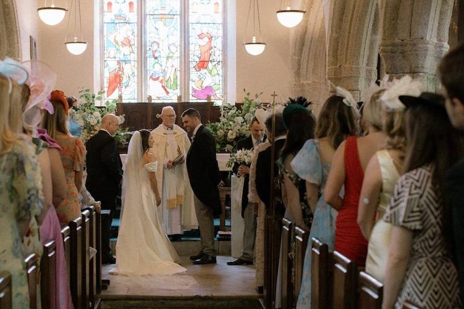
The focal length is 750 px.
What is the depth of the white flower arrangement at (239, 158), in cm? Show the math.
Edge pixels: (227, 160), (253, 155)
Real size ≈ 23.2 cm
Apparent size = √((253 − 227)² + (160 − 155)²) = 26 px
Distance = focal length × real size / apparent size = 750 × 23.2 / 26 = 669.2 cm
